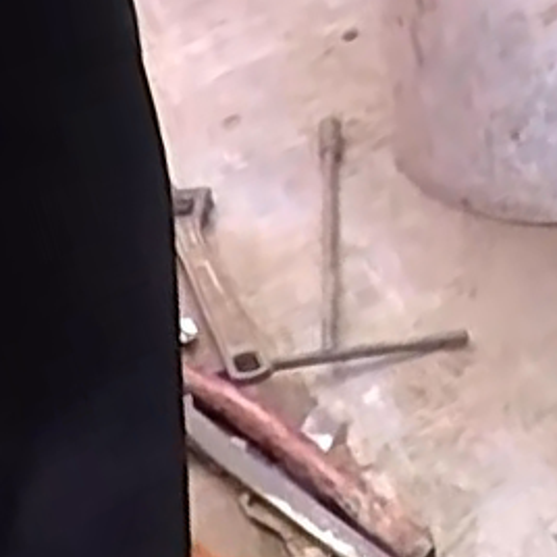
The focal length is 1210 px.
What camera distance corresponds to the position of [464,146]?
0.931m

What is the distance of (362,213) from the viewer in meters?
1.021

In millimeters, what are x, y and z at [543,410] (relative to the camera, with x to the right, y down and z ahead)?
(176, 87, 804)

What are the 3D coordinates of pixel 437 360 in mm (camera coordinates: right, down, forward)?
(113, 58, 859)

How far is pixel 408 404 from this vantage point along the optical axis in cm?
84.3

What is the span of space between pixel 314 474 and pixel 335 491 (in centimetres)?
2.0

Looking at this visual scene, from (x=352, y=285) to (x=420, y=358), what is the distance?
0.113 meters

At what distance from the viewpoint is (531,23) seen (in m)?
0.848

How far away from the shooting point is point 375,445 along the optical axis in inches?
32.79

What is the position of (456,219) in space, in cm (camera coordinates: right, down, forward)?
(14.5, -4.8, 98.3)

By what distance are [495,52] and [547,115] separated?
0.212 feet

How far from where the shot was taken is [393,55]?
95.3 cm

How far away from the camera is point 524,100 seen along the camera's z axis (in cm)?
88.9

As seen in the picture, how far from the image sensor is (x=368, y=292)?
37.26 inches

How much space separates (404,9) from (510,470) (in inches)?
14.00

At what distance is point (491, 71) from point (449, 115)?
54 millimetres

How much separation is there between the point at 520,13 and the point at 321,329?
0.905 ft

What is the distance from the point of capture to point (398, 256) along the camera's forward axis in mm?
959
